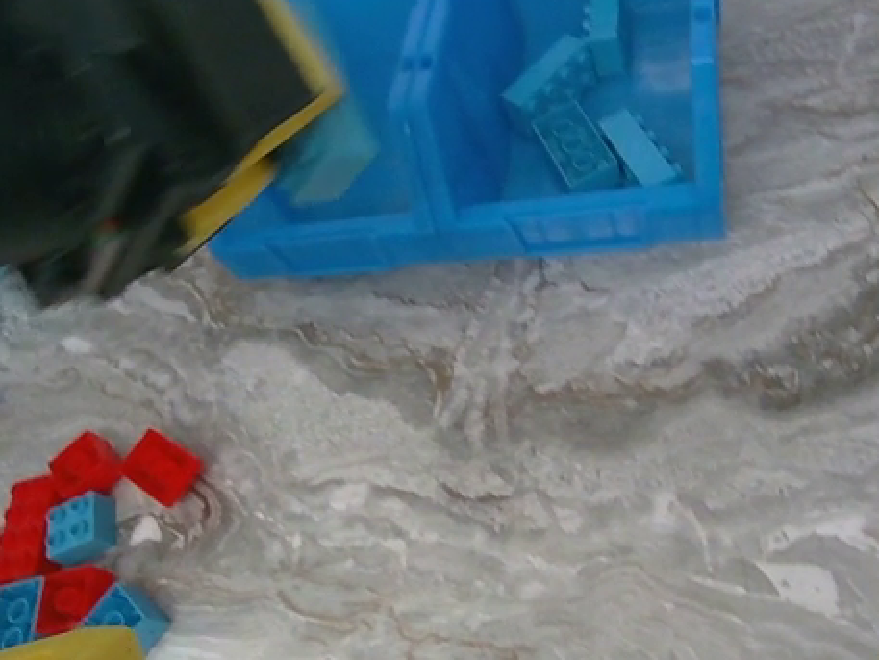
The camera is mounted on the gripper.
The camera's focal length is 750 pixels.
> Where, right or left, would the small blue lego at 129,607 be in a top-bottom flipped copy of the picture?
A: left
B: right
A
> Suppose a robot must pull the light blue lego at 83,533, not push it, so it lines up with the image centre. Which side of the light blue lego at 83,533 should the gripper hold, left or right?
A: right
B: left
A
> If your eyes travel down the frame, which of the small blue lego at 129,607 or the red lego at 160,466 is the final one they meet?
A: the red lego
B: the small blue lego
B
